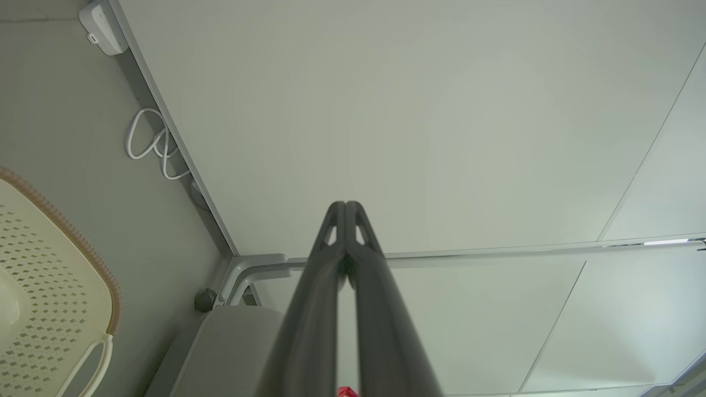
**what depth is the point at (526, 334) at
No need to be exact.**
About 1108 mm

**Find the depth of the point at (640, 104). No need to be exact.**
About 587 mm

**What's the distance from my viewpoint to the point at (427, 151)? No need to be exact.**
About 671 mm

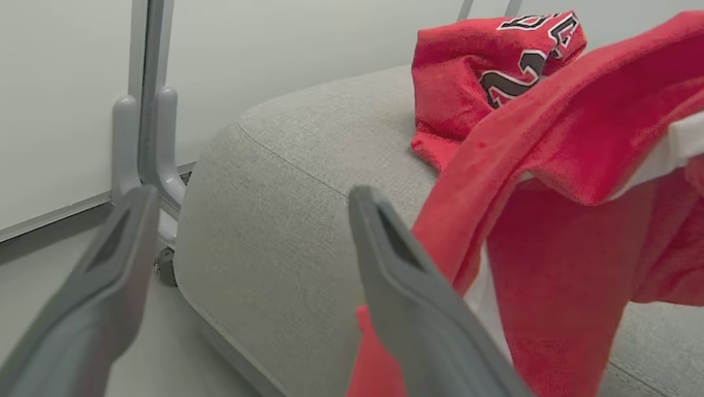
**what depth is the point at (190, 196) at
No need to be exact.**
About 546 mm

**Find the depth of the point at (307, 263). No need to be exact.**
About 447 mm

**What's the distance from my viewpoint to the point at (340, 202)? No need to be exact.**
About 440 mm

